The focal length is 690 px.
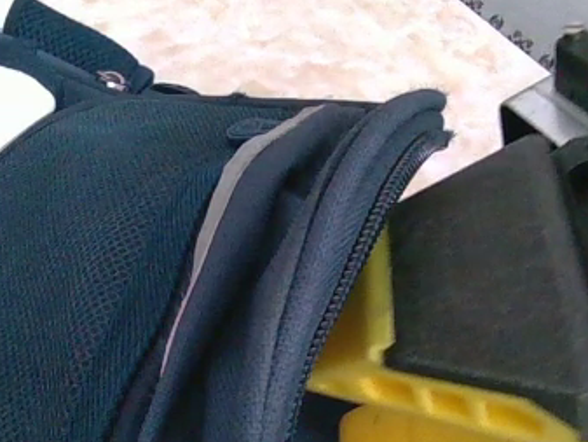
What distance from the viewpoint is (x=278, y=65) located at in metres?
0.471

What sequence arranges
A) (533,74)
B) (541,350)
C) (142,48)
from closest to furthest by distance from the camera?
(541,350) < (142,48) < (533,74)

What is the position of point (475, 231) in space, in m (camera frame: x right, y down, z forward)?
(0.035, 0.002, 0.139)

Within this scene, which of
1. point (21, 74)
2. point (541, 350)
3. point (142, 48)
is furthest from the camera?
point (142, 48)

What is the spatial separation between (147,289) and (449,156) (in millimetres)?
335

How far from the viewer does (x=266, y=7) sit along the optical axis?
1.664 ft

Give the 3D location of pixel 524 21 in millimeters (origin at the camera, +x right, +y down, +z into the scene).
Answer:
(207, -179, 657)

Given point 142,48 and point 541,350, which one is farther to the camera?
point 142,48

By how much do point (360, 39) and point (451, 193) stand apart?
1.296 feet

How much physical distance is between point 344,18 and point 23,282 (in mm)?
397

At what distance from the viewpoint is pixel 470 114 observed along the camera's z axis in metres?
0.509

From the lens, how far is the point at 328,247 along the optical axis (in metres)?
0.120

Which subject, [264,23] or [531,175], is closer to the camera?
[531,175]

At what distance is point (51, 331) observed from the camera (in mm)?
177

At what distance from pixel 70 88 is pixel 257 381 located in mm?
193

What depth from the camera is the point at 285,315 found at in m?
0.113

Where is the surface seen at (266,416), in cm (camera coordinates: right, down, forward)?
(-0.4, 3.0, 10.4)

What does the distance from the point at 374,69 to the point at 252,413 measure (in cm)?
42.8

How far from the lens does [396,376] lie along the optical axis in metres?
0.133

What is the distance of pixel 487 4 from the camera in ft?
2.205

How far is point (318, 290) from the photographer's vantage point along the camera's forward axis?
117mm

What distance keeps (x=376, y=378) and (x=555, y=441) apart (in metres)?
0.034

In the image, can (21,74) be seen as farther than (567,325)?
Yes
